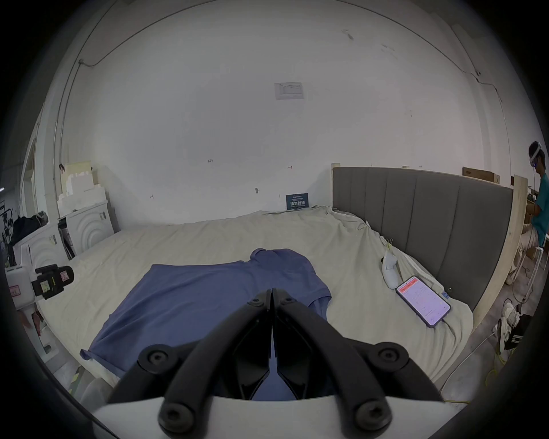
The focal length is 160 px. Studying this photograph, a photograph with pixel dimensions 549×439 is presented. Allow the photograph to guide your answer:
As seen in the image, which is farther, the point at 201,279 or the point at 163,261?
the point at 163,261

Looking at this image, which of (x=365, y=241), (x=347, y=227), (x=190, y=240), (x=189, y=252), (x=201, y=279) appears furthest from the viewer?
(x=190, y=240)

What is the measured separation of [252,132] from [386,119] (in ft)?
4.02

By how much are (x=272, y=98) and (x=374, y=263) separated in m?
1.26

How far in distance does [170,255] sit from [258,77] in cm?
137.4

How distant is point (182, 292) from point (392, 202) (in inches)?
30.57

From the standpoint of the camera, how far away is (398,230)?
0.47m

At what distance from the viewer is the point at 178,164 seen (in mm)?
1133

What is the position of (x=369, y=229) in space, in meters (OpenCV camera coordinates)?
(0.404, 0.041, 0.619)

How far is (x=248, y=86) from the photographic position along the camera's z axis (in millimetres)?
980

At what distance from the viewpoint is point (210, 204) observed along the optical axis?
1241 millimetres

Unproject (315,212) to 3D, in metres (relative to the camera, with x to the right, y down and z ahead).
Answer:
(0.270, -0.052, 1.051)

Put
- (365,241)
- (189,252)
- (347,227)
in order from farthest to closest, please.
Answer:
(347,227) > (189,252) > (365,241)

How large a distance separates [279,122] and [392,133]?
1.07 meters

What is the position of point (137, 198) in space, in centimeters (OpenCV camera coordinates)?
(-130.9, -20.3, 118.3)

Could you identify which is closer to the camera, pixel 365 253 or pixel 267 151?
pixel 365 253

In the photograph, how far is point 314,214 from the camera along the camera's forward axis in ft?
3.30

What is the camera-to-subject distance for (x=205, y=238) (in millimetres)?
820

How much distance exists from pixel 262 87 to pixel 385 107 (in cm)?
112.4

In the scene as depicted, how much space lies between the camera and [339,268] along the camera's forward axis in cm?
46.6

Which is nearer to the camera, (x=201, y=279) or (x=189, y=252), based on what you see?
(x=201, y=279)

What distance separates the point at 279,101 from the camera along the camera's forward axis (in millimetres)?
1036

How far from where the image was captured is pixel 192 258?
613 mm
